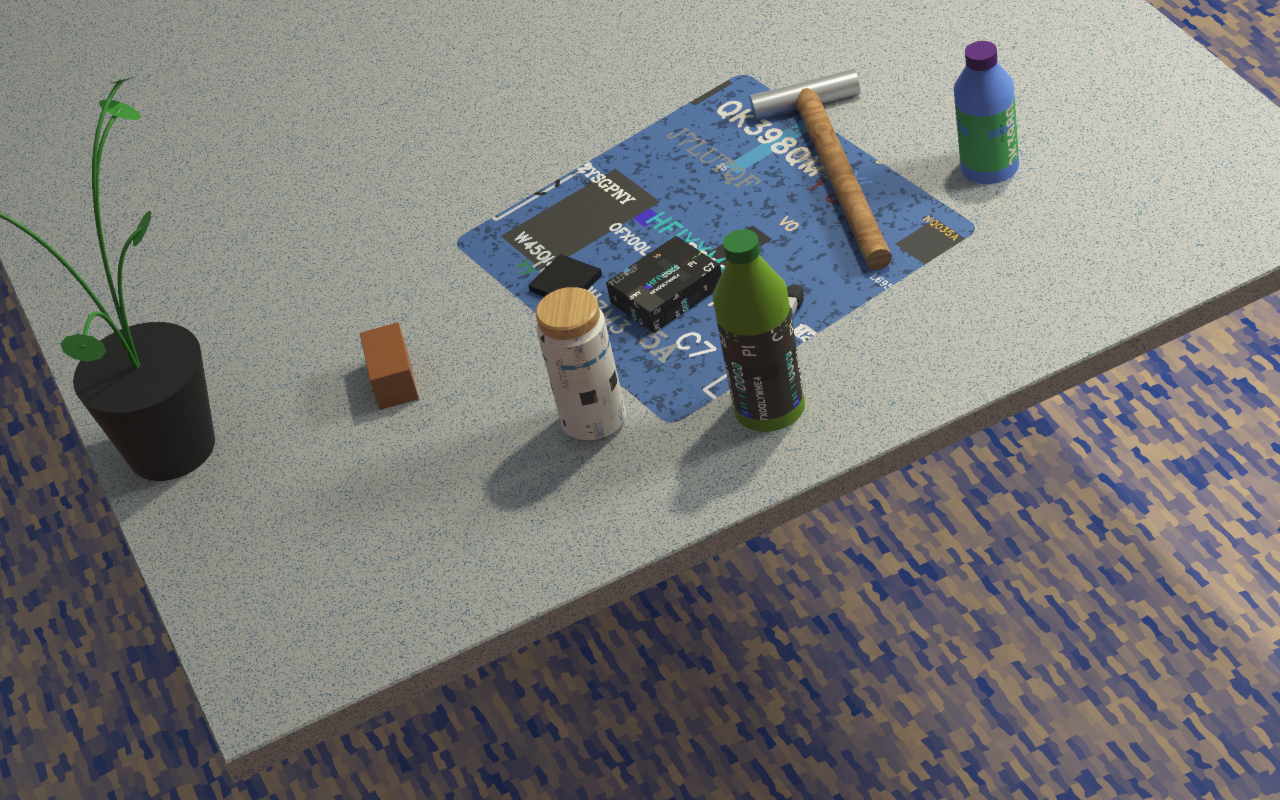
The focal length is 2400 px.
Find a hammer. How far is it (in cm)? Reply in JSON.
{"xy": [830, 150], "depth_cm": 236.2}
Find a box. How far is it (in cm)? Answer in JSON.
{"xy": [664, 284], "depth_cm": 225.5}
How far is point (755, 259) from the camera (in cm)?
202.5
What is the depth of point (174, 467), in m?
2.20
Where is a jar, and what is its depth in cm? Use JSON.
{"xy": [580, 363], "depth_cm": 208.9}
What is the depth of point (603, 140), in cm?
247.6
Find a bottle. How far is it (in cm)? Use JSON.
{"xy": [986, 117], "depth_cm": 227.1}
